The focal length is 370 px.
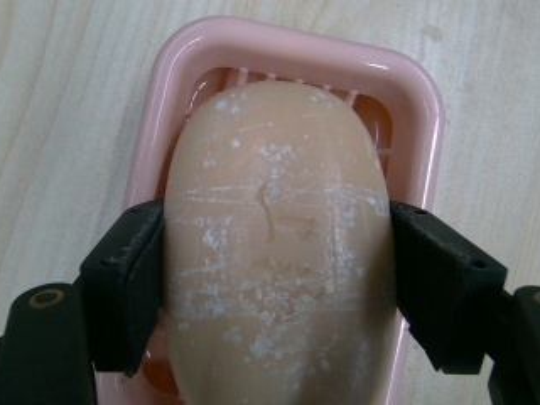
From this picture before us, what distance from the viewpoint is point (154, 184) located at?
3.89 inches

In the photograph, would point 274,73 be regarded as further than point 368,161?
Yes

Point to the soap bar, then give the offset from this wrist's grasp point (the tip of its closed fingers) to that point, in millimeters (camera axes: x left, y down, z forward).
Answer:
[275, 245], offset (0, 1, -39)

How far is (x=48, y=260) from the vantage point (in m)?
0.13

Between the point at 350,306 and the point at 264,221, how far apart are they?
0.080 feet

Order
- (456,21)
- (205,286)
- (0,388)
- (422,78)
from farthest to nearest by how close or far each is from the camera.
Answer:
(456,21) → (422,78) → (205,286) → (0,388)

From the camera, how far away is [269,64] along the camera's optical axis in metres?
0.11

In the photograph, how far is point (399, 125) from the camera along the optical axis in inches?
4.49

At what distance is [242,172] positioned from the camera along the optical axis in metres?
0.08

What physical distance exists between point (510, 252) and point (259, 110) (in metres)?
0.12

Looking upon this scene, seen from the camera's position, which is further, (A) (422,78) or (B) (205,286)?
(A) (422,78)

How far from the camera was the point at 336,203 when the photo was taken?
78mm

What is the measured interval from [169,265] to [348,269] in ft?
0.13

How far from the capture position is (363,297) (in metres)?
0.08

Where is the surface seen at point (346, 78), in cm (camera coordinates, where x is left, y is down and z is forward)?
(-2.3, -3.7, 11.2)

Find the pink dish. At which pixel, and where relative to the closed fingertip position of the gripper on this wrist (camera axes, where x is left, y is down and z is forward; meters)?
(424, 108), offset (-0.043, -0.034, -0.007)

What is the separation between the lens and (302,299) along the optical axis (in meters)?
0.07

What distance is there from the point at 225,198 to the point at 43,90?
97 mm

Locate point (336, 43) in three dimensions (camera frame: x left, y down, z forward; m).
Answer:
(-0.019, -0.046, 0.107)
